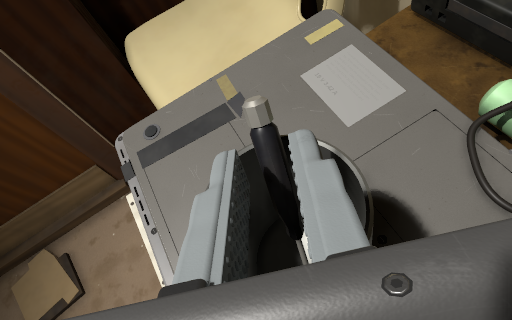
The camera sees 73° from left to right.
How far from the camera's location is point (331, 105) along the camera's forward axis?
11.75 inches

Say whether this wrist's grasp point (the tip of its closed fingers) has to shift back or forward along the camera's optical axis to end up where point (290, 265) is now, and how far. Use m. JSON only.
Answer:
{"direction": "forward", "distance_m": 0.087}

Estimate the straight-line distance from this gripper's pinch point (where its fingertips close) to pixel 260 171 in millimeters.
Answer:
45

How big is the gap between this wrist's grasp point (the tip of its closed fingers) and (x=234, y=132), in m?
0.163

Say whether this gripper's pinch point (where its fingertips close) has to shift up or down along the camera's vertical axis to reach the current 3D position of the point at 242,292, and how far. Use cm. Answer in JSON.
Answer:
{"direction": "down", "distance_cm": 2.4}

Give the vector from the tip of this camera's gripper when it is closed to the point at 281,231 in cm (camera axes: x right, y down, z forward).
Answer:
(1.3, 5.2, 10.1)

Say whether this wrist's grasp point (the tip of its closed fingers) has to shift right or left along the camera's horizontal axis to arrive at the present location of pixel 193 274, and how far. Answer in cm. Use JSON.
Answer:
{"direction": "left", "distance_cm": 2.1}

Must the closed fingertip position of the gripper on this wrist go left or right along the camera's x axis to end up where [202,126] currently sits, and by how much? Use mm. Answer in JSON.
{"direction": "left", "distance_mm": 55}

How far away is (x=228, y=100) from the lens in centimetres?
33.3

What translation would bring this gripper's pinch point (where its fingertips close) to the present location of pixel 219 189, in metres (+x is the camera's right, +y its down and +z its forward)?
(-0.018, 0.010, -0.030)

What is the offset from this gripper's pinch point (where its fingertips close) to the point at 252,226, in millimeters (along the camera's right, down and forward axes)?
(-8, 44, 79)

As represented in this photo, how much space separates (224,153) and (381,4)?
1.085 meters

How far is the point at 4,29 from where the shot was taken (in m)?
0.755

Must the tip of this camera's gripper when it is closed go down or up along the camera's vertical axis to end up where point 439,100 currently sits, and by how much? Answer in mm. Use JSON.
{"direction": "up", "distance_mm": 47}

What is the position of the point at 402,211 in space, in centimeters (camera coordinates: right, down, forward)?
(10.2, 3.6, 24.1)

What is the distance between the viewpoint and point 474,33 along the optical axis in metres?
0.324

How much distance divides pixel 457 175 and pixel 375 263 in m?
0.219

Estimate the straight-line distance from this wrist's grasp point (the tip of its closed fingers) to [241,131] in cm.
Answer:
16.1

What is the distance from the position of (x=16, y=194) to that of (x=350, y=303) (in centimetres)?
129.2

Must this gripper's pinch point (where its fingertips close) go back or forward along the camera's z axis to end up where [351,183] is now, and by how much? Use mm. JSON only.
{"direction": "forward", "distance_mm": 19}
